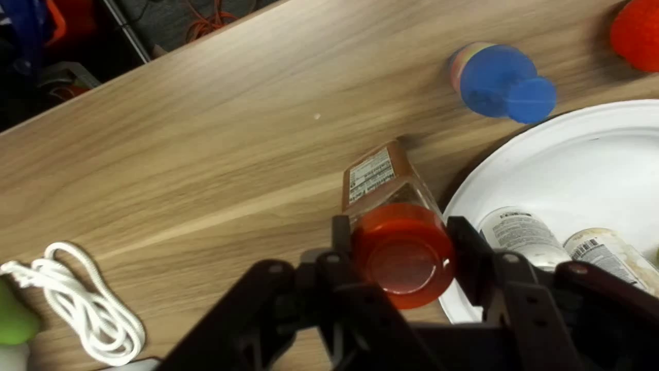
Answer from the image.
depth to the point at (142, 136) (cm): 29
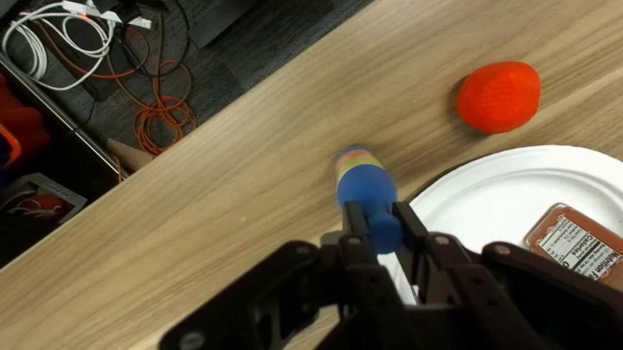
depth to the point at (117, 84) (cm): 131
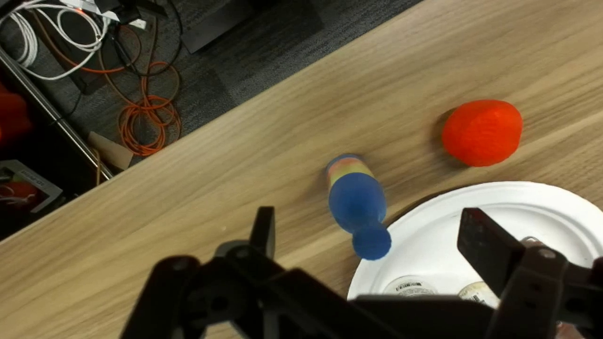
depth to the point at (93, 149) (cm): 133
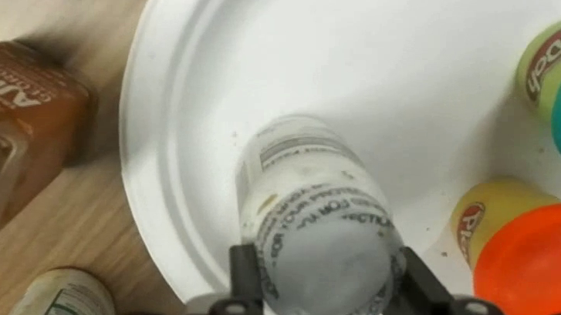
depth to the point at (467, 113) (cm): 22
